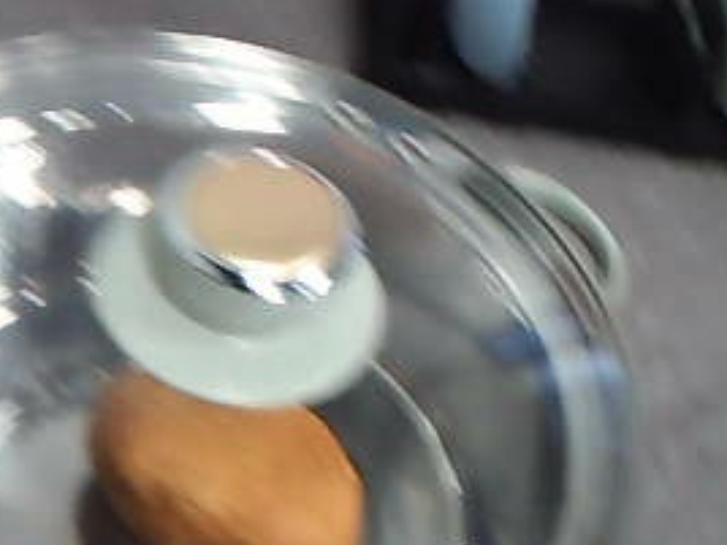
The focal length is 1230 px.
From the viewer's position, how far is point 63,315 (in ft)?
1.388

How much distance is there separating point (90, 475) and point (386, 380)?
0.109 m

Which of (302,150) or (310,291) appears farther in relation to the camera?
(302,150)

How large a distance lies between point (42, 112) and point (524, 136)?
0.330 meters

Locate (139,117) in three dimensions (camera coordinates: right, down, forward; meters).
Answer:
(-0.069, -0.048, 0.395)

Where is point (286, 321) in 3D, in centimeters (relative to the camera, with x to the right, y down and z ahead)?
(-1.8, 1.2, 29.2)

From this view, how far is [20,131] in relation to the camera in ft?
1.253

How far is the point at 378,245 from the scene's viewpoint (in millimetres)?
414

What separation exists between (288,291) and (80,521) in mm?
159

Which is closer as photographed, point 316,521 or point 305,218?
point 305,218

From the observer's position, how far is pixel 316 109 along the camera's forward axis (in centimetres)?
39.6

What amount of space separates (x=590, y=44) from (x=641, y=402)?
251mm

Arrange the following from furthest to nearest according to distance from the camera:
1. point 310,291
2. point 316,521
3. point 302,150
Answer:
point 302,150 → point 316,521 → point 310,291

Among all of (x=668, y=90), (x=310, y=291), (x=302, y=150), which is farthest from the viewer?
(x=668, y=90)

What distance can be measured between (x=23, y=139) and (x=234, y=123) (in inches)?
2.46

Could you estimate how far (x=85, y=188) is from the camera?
0.400m

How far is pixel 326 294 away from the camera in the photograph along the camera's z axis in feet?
0.969

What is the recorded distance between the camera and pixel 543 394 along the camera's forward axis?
0.384m

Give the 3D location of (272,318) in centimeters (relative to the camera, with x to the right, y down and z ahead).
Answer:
(-2.1, 1.1, 29.0)

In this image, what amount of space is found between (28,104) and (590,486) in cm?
20.1

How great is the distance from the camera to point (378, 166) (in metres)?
0.394

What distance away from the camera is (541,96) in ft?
2.128
